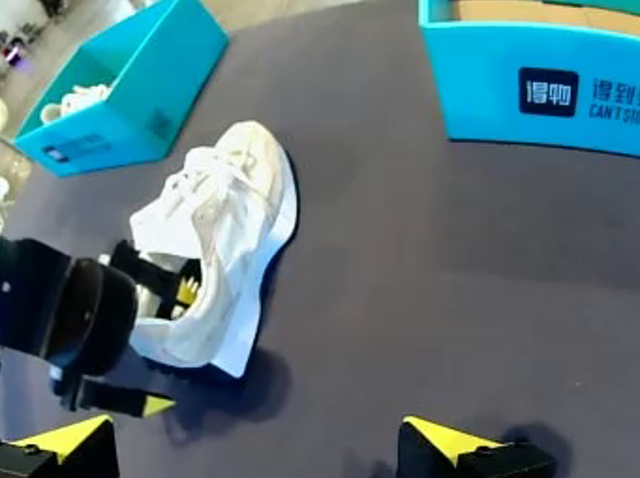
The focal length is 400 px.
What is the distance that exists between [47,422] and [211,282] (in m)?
0.372

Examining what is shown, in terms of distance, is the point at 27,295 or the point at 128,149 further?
the point at 128,149

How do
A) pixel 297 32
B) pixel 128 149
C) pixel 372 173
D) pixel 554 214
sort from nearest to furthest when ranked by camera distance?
1. pixel 554 214
2. pixel 372 173
3. pixel 128 149
4. pixel 297 32

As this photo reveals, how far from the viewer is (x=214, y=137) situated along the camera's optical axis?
0.540 meters

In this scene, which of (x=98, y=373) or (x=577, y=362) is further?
(x=577, y=362)

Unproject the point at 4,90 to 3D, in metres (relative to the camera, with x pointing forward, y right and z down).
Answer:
(4.581, -4.944, -2.638)

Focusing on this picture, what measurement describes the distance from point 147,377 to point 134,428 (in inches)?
2.40

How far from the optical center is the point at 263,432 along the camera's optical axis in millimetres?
316

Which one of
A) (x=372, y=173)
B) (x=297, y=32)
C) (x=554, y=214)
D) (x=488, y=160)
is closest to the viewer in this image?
(x=554, y=214)

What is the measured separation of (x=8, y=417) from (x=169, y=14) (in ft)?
2.376

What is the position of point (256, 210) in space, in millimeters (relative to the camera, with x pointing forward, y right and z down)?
(371, -60, -27)

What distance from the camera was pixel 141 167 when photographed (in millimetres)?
583

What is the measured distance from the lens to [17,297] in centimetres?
17.6

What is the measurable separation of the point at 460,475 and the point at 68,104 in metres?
0.770

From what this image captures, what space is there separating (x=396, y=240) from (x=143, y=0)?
4.991 m

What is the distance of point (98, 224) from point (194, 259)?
0.329 metres

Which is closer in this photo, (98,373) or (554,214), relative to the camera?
(98,373)

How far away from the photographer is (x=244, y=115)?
541 mm

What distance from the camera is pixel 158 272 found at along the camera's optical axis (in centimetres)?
30.3

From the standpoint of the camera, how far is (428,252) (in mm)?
346

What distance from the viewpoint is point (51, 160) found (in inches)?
25.42

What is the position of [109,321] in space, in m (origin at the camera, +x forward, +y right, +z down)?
(0.184, -0.111, 0.043)

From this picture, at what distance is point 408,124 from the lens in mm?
424
